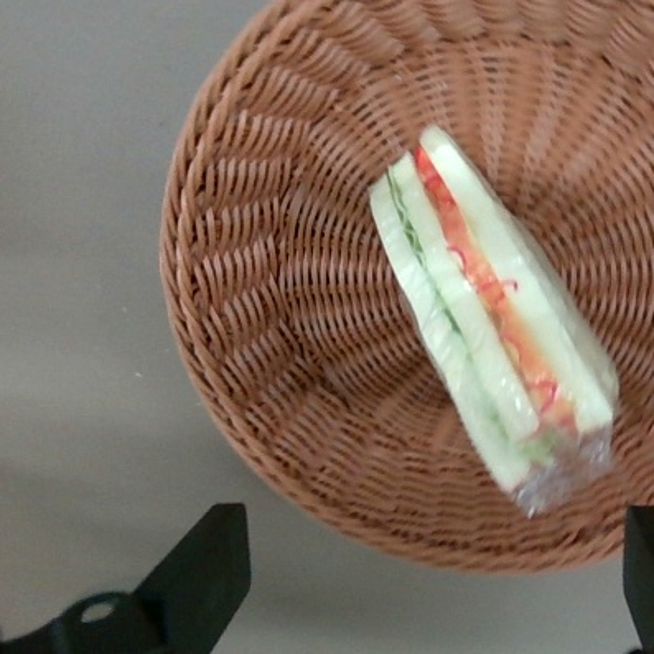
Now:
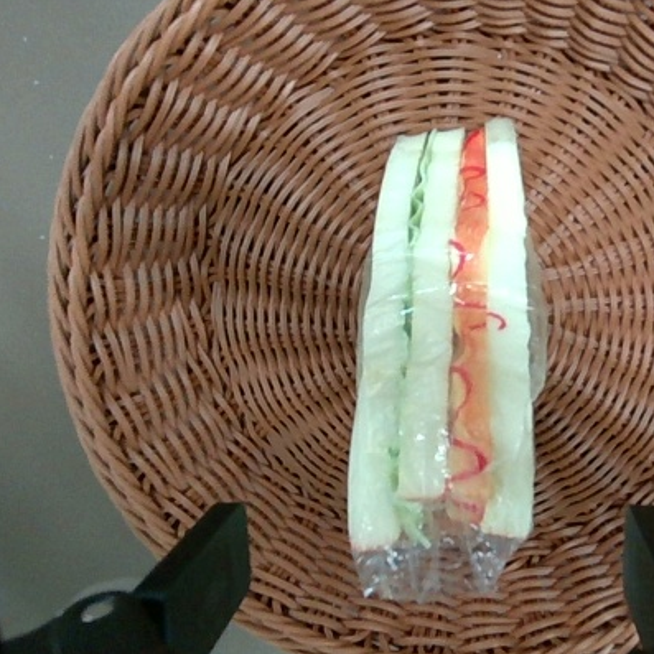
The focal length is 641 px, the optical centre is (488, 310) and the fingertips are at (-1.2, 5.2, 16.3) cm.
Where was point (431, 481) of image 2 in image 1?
[525, 421]
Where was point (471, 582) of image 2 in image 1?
[590, 470]
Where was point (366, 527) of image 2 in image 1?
[506, 473]
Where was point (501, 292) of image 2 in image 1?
[501, 262]
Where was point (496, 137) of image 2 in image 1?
[434, 145]
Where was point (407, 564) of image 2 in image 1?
[545, 481]
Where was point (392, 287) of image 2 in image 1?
[429, 306]
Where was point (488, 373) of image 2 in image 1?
[524, 326]
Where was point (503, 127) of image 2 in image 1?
[436, 135]
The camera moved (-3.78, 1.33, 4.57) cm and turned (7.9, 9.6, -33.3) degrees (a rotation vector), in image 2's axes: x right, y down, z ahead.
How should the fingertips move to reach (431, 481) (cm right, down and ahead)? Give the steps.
Same point in image 1: (525, 421)
Lens distortion: small
Without the rotation = (525, 421) rotated by (-7.9, -9.6, 33.3) degrees = (326, 483)
Parallax in x = 326 - 431 = -105 px
Pixels from centre = 326 - 488 = -162 px
Depth = (focal length * move right - pixels from centre * move ahead) / parallax = (641 * (-3.78) - (-162) * 4.57) / (-105) = (-2422.98 - (-740.34)) / (-105) = -1682.64 / (-105) = 16.0 cm
Right of the camera = (x - centre x) * depth / focal length = (431 - 488) * 16.0 / 641 = -1.4 cm
Down from the camera = (y - centre y) * depth / focal length = (481 - 310) * 16.0 / 641 = 4.3 cm
Offset = (right, down, depth) - fingertips = (-1.4, 4.3, 16.0) - (-1.2, 5.2, 16.3) = (-0.2, -0.9, -0.3) cm
Between the fingers? yes
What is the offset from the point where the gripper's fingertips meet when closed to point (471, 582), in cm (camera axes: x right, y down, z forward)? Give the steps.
Same point in image 1: (590, 470)
Lens distortion: small
Without the rotation = (590, 470) rotated by (-7.9, -9.6, 33.3) degrees = (355, 564)
Parallax in x = 355 - 471 = -116 px
Pixels from centre = 355 - 488 = -133 px
Depth = (focal length * move right - pixels from centre * move ahead) / parallax = (641 * (-3.78) - (-133) * 4.57) / (-116) = (-2422.98 - (-607.81)) / (-116) = -1815.17 / (-116) = 15.6 cm
Right of the camera = (x - centre x) * depth / focal length = (471 - 488) * 15.6 / 641 = -0.4 cm
Down from the camera = (y - centre y) * depth / focal length = (582 - 310) * 15.6 / 641 = 6.6 cm
Offset = (right, down, depth) - fingertips = (-0.4, 6.6, 15.6) - (-1.2, 5.2, 16.3) = (0.8, 1.4, -0.7) cm
Between the fingers? maybe
